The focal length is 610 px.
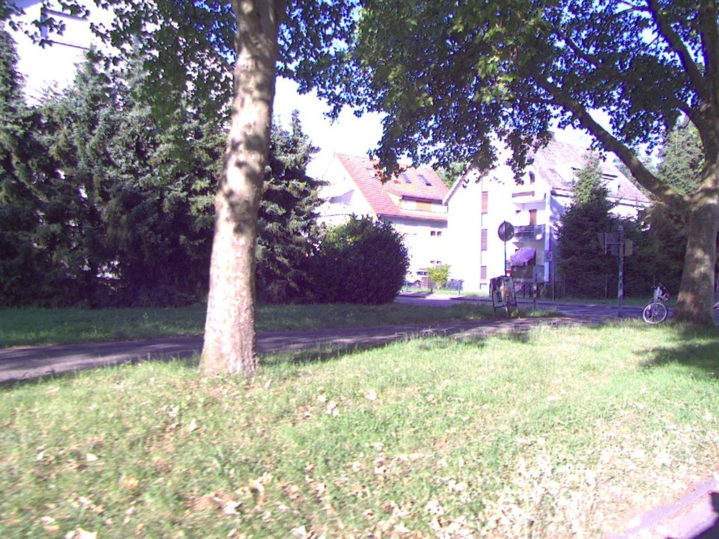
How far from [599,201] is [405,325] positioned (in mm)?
29218

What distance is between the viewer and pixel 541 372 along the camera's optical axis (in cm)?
810

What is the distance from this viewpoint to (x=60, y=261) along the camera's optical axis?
1933 centimetres

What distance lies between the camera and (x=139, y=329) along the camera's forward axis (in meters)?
10.9

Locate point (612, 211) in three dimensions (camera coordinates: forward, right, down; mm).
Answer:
(39787, 15788, -3484)

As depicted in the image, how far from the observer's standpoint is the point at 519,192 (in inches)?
1785

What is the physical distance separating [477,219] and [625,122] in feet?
90.2

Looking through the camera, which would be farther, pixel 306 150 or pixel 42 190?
pixel 306 150

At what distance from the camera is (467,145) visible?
69.0ft

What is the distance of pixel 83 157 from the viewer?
19.3m

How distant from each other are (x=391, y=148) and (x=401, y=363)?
464 inches

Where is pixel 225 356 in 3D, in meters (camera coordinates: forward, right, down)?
(6.50, -1.45, 0.90)

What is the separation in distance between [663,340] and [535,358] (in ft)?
12.9

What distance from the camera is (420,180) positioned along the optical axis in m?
66.9

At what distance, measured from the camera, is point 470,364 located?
8.37 meters

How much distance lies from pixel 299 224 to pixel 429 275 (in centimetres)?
2647

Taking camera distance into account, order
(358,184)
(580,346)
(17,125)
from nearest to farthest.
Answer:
1. (580,346)
2. (17,125)
3. (358,184)

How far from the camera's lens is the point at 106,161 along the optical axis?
2106cm

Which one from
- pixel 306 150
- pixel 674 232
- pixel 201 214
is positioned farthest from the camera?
pixel 674 232

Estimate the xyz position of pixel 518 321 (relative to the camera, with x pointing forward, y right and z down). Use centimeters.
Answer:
(1663, 419, 132)

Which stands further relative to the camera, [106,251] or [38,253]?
[106,251]

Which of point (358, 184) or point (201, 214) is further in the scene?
point (358, 184)

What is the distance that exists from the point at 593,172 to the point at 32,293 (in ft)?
112
